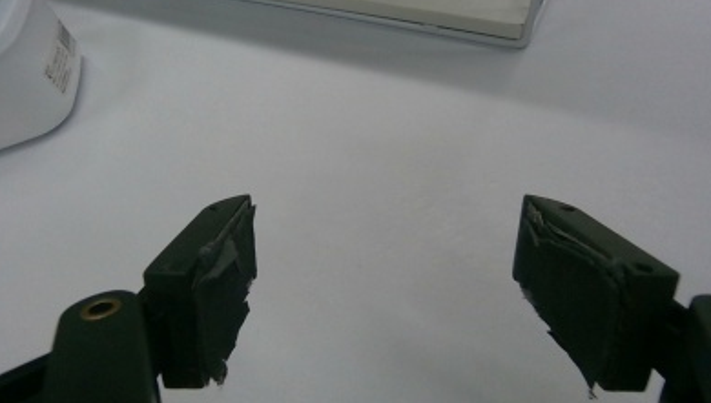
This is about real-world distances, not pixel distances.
**Give me the direct distance from pixel 250,112 to pixel 256,228. A rough figure will do.**
Around 83 millimeters.

**Depth estimate for pixel 137,46, please. A rough figure will do.**
It's about 298 millimeters away.

**500 millimeters: is pixel 250,112 farther than that from the camera? (Y/N)**
N

